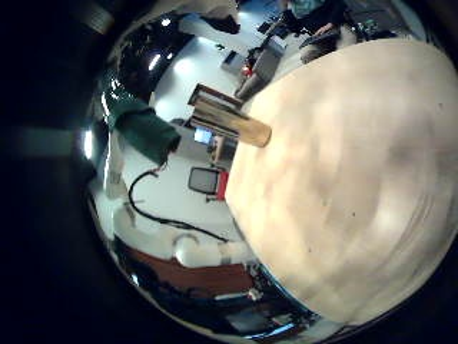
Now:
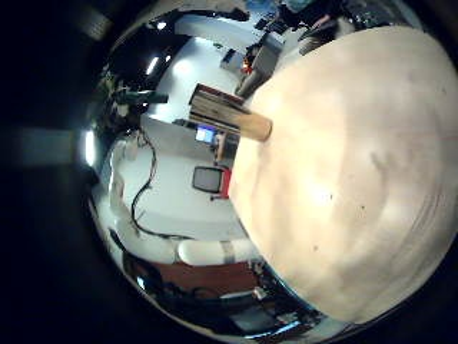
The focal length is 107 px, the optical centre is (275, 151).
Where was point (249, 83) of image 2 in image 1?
[249, 86]
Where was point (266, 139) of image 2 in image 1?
[265, 146]
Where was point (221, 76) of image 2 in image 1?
[221, 77]
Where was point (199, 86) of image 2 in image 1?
[199, 86]
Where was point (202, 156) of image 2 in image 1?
[199, 157]
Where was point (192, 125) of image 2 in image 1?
[190, 125]
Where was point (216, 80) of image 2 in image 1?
[217, 81]
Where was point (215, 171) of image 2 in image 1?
[212, 172]
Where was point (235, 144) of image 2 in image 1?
[233, 146]
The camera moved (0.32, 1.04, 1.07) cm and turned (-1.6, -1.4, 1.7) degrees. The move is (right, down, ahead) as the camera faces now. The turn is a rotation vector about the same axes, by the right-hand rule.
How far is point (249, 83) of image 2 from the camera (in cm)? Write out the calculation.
Same point in image 1: (249, 86)
Lens distortion: too large to triangulate
Depth ≈ 262.0 cm
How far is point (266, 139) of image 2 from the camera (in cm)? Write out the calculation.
Same point in image 1: (265, 146)
Lens distortion: small
Corrected for the turn = (265, 146) rotated by (1.6, 1.4, -1.7) degrees = (267, 143)
Shift in y = 143 − 139 = 4 px, too small to triangulate
Depth ≈ 40.5 cm
